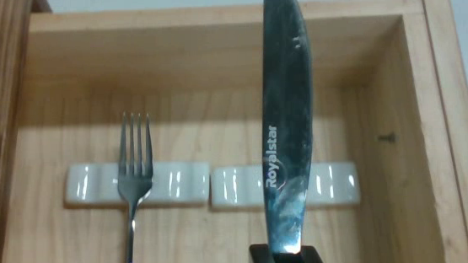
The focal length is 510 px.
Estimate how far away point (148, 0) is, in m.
0.50
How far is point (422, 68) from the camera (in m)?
0.34
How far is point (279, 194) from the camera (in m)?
0.18
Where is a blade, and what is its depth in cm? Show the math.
Location: (286, 140)
Opposite edges: (262, 116), (311, 116)
Span in the image = 311 - 262 = 49 px
True span ≈ 1.6 cm
Depth = focal length × true span / span in the image = 510 × 1.6 / 49 = 16.7 cm
